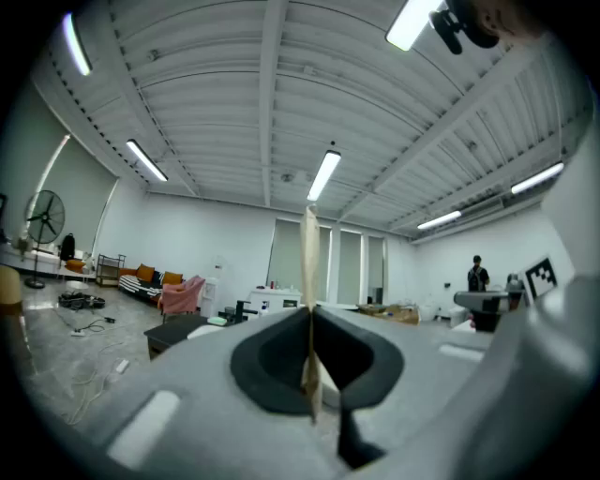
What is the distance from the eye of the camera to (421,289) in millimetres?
3737

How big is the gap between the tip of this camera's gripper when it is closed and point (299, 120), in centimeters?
192.0

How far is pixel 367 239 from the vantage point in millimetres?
3904

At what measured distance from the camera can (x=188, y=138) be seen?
1495 mm

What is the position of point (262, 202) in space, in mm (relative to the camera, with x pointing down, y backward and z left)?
(-860, -3232, 1048)

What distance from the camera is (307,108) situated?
1223mm

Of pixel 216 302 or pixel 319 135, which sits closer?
pixel 319 135

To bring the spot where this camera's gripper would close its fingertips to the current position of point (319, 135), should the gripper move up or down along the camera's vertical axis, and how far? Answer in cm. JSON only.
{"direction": "up", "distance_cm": 136.5}

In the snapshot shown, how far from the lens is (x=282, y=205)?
3.307 meters

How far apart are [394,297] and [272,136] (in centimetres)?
477.5

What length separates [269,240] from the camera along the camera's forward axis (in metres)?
3.293

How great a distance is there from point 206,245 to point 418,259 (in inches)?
248.19

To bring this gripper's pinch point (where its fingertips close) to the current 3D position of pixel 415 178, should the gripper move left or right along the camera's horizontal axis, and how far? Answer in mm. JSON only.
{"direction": "right", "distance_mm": 1898}

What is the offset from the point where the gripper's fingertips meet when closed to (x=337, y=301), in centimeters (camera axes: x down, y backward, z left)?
(154.4, -322.9, -79.3)

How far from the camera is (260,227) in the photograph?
330.8 centimetres

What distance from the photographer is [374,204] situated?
3034mm

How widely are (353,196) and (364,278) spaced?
219.1cm

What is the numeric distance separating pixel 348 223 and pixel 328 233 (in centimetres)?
68.3

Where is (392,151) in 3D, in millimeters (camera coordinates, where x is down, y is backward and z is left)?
(-1206, -1607, -1196)

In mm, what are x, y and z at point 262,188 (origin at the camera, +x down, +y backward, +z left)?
(-1055, -2870, 922)

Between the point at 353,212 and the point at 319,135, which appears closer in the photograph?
the point at 319,135

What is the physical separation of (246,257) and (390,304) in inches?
160.92

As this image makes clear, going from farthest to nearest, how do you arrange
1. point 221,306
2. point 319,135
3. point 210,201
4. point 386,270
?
point 386,270 → point 210,201 → point 221,306 → point 319,135

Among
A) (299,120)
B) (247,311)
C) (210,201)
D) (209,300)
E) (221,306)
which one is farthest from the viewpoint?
(210,201)

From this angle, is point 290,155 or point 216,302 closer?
point 290,155

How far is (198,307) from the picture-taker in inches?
96.02

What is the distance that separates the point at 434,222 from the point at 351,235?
228.4cm
